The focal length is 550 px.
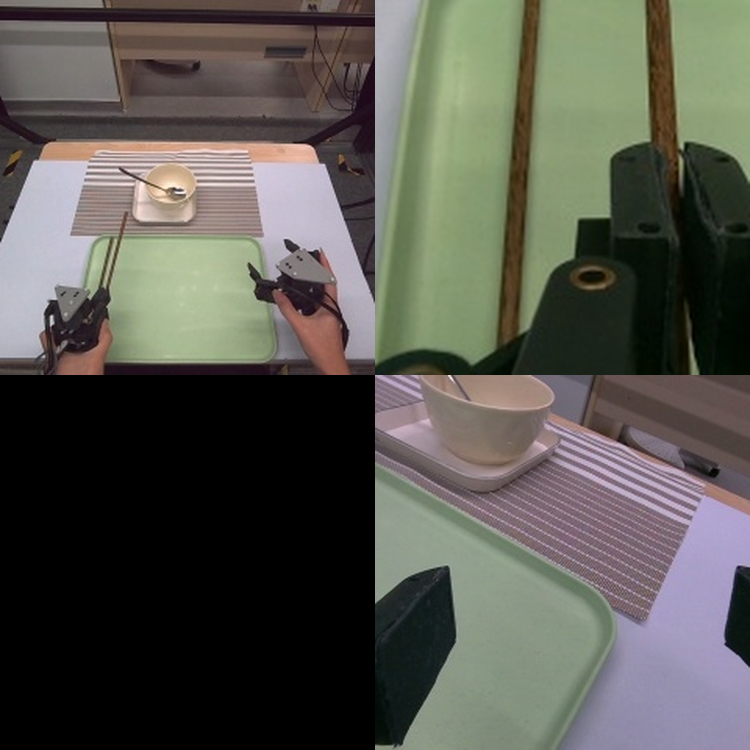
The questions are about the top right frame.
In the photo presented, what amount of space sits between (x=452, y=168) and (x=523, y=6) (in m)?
0.086

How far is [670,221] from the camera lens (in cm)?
8.1

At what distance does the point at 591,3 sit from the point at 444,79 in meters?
0.075

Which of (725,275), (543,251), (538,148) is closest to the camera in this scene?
(725,275)

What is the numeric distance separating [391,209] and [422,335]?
0.035m

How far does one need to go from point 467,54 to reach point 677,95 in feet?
0.267

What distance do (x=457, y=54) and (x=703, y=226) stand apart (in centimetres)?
15.2

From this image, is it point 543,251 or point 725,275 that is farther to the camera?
point 543,251

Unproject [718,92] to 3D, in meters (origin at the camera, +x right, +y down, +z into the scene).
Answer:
(0.061, -0.037, 0.210)

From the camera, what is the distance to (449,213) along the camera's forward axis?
17.2 cm

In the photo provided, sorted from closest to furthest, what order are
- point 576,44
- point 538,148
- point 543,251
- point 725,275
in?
1. point 725,275
2. point 543,251
3. point 538,148
4. point 576,44

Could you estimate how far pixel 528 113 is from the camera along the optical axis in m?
0.193

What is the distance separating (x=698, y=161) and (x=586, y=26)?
14.4 centimetres

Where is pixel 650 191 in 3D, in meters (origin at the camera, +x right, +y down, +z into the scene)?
(0.014, 0.001, 0.088)

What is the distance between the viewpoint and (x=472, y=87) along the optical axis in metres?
0.201

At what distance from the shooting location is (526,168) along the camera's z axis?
0.592ft

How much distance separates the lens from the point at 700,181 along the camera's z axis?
90mm

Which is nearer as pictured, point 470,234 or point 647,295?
point 647,295

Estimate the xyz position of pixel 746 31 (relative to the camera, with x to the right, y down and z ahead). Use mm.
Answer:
(81, -69, 232)

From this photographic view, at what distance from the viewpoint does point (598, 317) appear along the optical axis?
6.5cm

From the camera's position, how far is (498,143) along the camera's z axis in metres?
0.188

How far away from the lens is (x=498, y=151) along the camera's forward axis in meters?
0.186
